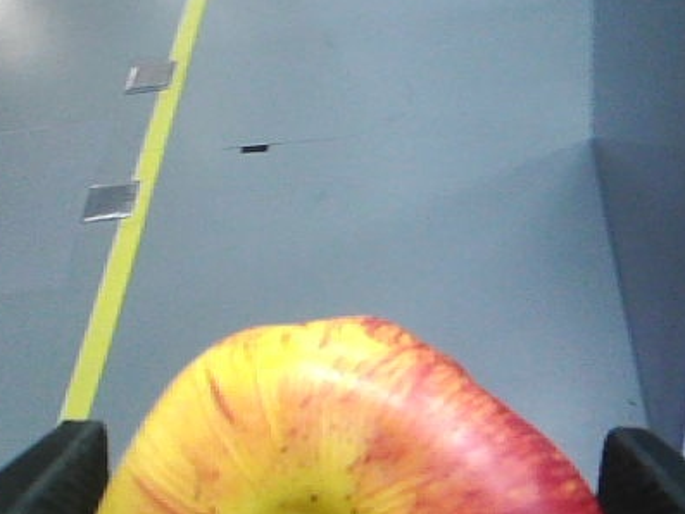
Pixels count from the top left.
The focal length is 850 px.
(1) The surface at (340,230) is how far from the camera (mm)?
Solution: 1714 mm
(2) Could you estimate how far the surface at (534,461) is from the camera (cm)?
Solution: 12.0 cm
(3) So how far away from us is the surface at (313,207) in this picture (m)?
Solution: 1.776 m
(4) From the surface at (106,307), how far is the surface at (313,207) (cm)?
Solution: 46.3 cm
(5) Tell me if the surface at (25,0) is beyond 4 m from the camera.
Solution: Nope
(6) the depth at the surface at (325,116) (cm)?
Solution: 197.0 cm
